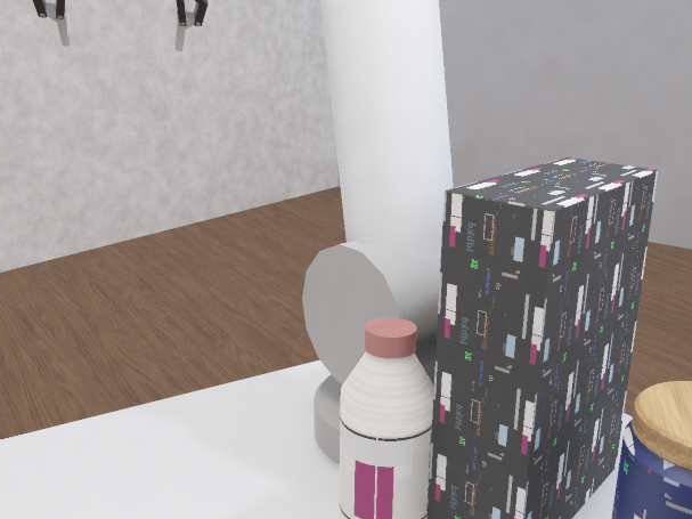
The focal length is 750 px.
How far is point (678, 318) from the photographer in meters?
2.693

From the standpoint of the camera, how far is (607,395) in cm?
48.0

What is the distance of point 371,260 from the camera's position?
19.09 inches

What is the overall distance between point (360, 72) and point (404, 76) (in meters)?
0.028

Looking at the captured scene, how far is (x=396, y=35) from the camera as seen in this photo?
0.479 m

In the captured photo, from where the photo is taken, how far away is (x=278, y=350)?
241.4 centimetres

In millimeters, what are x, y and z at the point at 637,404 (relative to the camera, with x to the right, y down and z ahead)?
(147, 73, 368)

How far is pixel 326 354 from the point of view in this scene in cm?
54.0

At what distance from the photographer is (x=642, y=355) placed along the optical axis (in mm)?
2386

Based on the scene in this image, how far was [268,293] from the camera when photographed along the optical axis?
9.558 ft

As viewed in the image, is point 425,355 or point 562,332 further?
point 425,355

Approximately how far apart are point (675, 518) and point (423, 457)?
5.74 inches

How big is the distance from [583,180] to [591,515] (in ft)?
0.726

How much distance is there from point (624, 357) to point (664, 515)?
16.2 centimetres

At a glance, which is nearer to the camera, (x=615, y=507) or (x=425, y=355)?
(x=615, y=507)

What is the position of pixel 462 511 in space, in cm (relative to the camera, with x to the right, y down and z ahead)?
(6.8, 14.8, 43.6)
